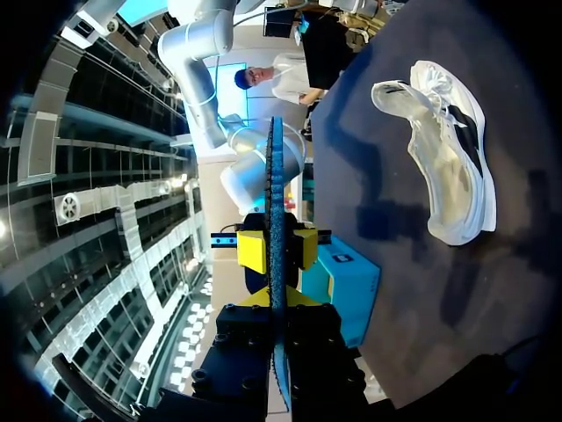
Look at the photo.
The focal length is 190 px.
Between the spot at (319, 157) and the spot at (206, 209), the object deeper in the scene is the spot at (206, 209).
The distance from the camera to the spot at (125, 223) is 3.3m.
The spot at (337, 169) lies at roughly 0.7m from the camera.
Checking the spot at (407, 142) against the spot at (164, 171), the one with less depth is the spot at (407, 142).
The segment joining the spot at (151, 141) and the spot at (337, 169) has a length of 6.1m.
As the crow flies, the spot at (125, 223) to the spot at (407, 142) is 4.9m.
